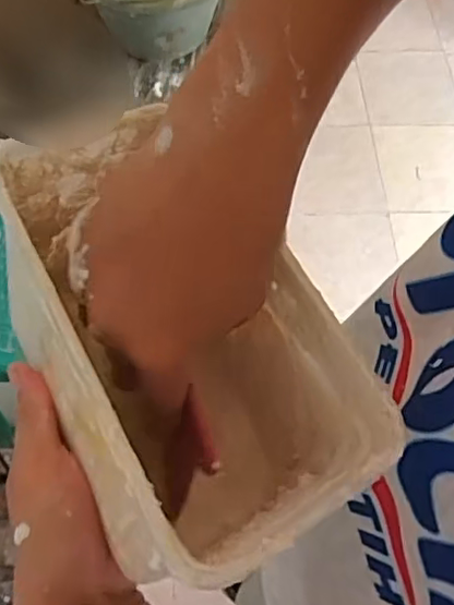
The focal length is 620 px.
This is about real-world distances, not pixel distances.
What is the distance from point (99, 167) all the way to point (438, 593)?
0.840 ft

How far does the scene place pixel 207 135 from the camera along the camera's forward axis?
0.219 m

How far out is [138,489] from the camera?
0.220 m

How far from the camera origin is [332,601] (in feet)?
1.214

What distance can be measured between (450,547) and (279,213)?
0.567 ft

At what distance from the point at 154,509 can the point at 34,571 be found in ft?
0.432

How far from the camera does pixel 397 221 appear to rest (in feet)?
5.669

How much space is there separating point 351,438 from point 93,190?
0.177 meters

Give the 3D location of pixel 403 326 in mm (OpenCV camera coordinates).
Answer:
(96, 10, 341)

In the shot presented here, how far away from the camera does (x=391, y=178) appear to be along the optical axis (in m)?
1.753

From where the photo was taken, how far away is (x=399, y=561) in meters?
0.326

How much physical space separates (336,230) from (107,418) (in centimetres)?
154.1

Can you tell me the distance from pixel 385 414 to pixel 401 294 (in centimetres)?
9.6

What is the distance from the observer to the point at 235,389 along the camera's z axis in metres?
0.354

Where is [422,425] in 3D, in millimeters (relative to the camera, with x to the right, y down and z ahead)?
(88, 52, 288)

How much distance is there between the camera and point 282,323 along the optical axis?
29.7 centimetres

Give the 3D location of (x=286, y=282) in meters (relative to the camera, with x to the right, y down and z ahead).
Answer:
(0.028, -0.011, 0.286)

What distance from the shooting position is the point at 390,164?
1754 millimetres

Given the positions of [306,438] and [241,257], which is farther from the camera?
[306,438]
